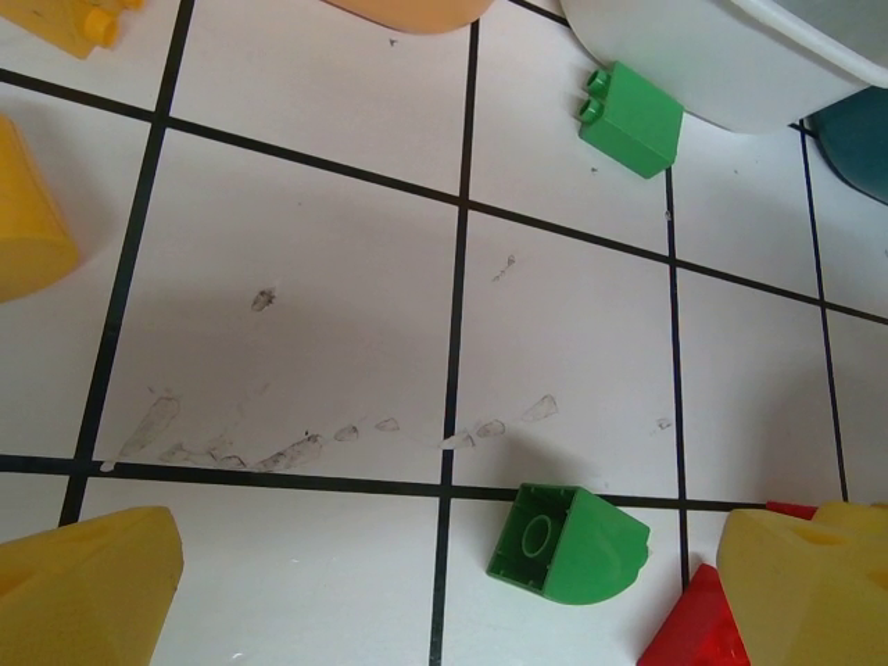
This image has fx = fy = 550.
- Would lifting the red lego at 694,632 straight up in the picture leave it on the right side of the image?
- Yes
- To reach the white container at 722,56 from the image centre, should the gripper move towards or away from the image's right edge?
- Towards
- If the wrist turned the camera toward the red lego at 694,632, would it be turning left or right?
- Right
